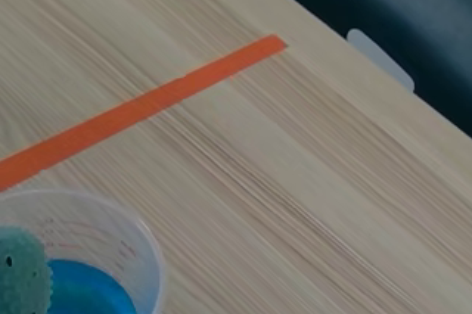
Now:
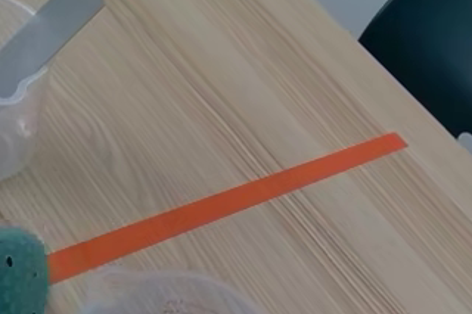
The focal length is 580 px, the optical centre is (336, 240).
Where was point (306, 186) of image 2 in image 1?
[185, 99]
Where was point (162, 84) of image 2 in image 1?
[13, 13]
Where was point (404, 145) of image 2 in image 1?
[285, 45]
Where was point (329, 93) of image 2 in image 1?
[199, 2]
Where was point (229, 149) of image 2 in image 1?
[97, 71]
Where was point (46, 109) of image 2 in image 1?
out of view
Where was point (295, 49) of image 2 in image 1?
out of view
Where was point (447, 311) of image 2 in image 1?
[343, 199]
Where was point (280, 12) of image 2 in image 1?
out of view
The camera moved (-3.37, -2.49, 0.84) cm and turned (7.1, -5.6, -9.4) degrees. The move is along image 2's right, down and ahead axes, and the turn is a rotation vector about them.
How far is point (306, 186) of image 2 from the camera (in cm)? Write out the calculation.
In image 1: (185, 99)
Lens distortion: small
Without the rotation = (185, 99) rotated by (-7.1, 5.6, 9.4) degrees = (265, 158)
Disparity in x = 265 - 306 = -41 px
Pixels from centre = 265 - 336 = -71 px
Depth = (focal length · move right - pixels from centre · move ahead) / disparity = (580 · (-3.37) - (-71) · 0.84) / (-41) = (-1954.6 - (-59.64)) / (-41) = -1894.96 / (-41) = 46.2 cm
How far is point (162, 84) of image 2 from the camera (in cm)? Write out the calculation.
In image 1: (13, 13)
Lens distortion: too large to triangulate
Estimated depth ≈ 46.0 cm
